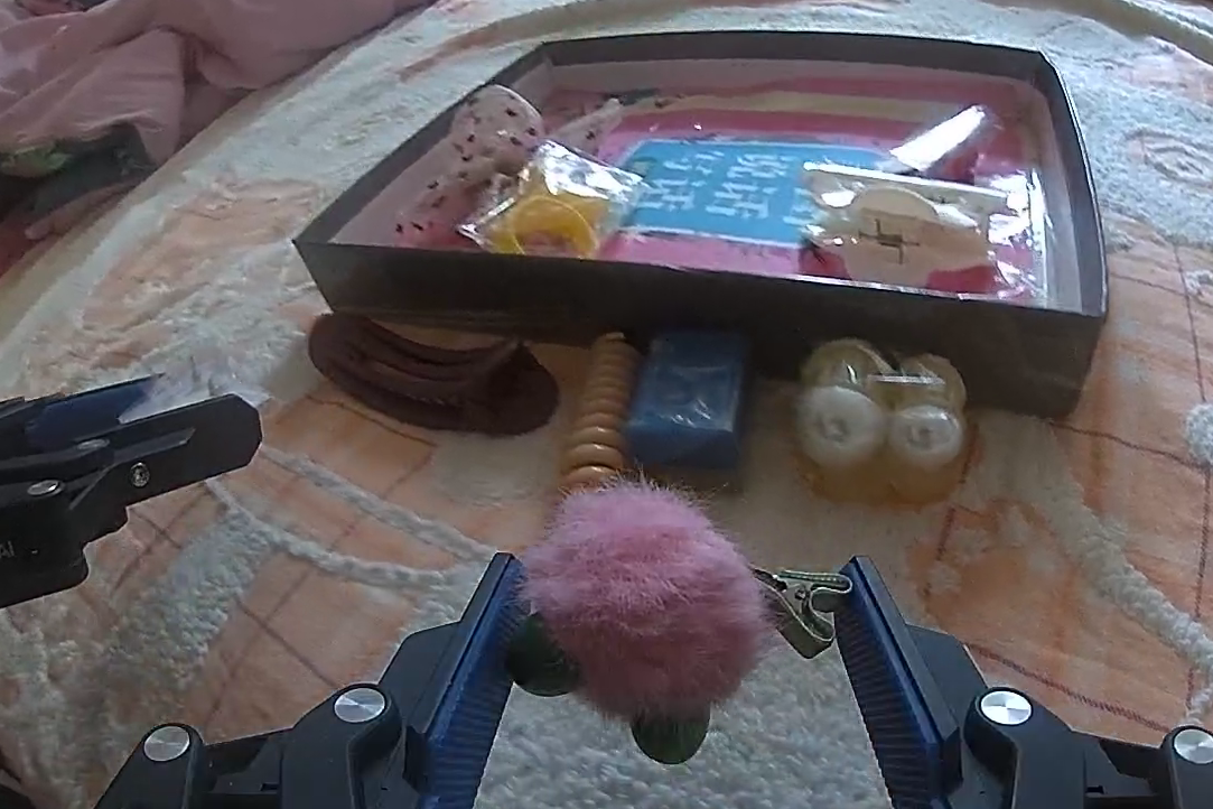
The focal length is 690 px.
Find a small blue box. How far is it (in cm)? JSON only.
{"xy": [684, 417], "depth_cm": 17.8}
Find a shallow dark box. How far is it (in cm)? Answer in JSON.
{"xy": [1020, 356], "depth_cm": 17.1}
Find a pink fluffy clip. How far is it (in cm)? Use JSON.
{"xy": [653, 619], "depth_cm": 8.8}
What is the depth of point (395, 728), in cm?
7.0
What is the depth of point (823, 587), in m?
0.108
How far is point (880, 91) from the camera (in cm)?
33.4
